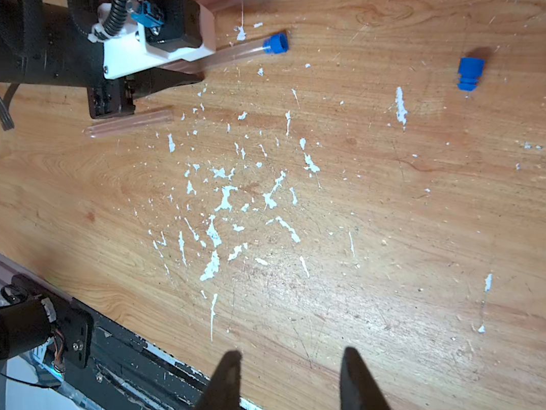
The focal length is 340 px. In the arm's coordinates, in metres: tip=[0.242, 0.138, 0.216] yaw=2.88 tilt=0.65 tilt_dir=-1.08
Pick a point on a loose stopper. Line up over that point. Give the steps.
Loose stopper: at (468, 73)
Where the gripper would land: (409, 240)
Error right in the picture: about 0.042 m
Error up in the picture: about 0.118 m
Picture right, in the arm's axes = (cos(yaw), sin(yaw)) = (cos(2.88), sin(2.88)) = (-0.966, 0.259)
Picture up, in the arm's axes = (-sin(yaw), cos(yaw)) = (-0.259, -0.966)
Move = error right * picture right + error up * picture up = 0.042 * (-0.966, 0.259) + 0.118 * (-0.259, -0.966) = (-0.071, -0.103) m
New position = tip + move = (0.242, 0.138) + (-0.071, -0.103) = (0.171, 0.035) m
Length of the move = sqrt((-0.071)^2 + (-0.103)^2) = 0.125 m
Lined up to begin with (within 0.02 m)? 0.125 >= 0.02, so no
